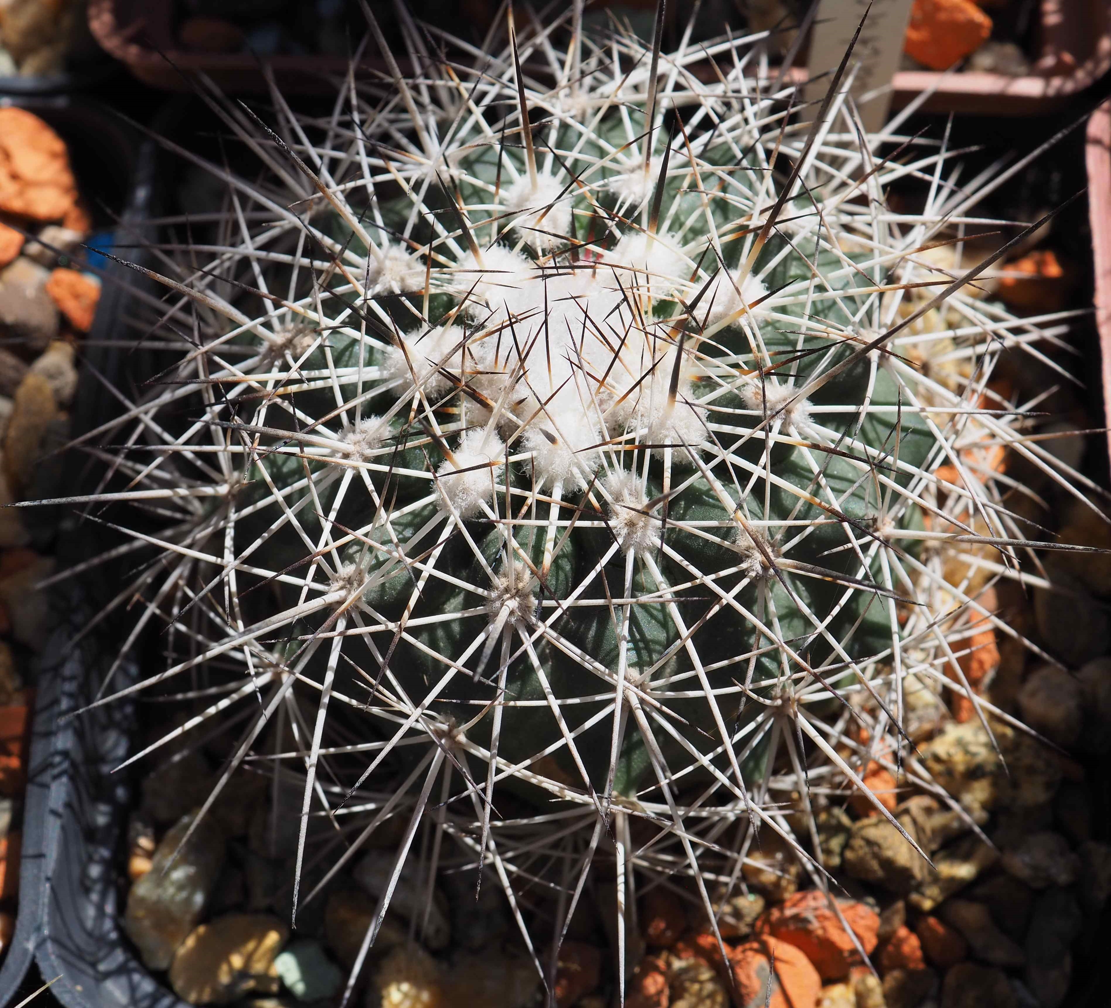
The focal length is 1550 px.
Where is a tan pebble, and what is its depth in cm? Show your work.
Location: (173, 891)
Edges: (142, 959), (207, 818)
Span in the image = √((207 − 142)² + (959 − 818)²) = 155 px
Actual span ≈ 1.7 cm
Depth = focal length × actual span / span in the image = 1550 × 1.7 / 155 = 17.0 cm
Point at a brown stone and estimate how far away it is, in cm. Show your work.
Location: (822, 930)
Edges: (763, 915), (874, 945)
Span in the image = √((874 − 763)² + (945 − 915)²) = 115 px
Actual span ≈ 1.2 cm
Depth = focal length × actual span / span in the image = 1550 × 1.2 / 115 = 16.2 cm
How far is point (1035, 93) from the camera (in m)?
0.19
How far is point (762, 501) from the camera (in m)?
0.14
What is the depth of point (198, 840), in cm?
17.0
